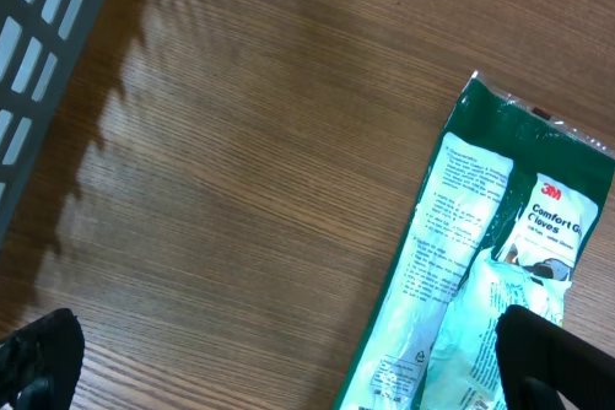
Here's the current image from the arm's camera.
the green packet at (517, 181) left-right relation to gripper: right
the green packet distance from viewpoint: 27.8 centimeters
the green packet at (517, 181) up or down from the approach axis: down
